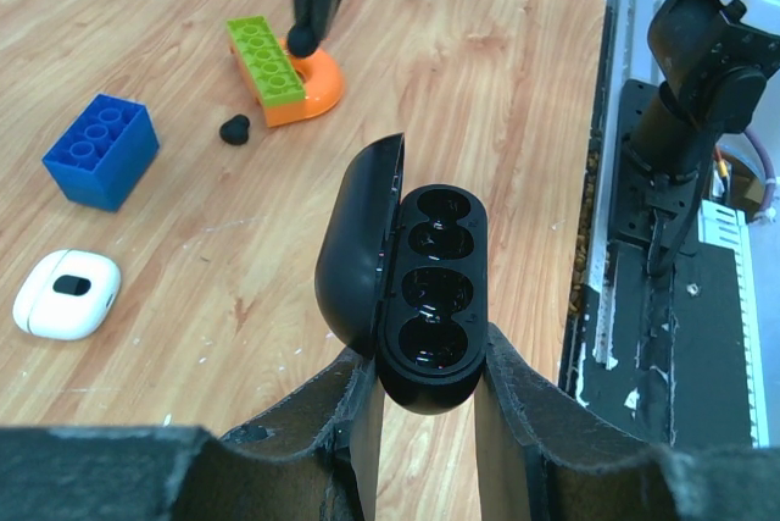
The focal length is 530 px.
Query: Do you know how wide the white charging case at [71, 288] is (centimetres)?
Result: 4.7
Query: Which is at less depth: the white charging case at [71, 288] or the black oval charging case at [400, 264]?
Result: black oval charging case
